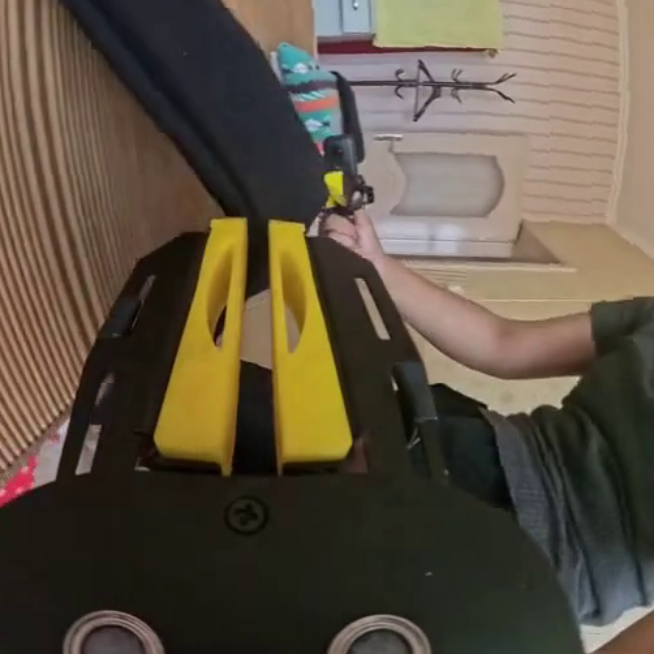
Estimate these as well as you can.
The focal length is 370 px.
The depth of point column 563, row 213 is 2.63 meters.
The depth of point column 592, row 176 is 2.43 meters.
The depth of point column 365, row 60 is 2.06 meters.
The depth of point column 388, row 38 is 1.77 meters.
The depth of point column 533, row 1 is 1.73 meters.
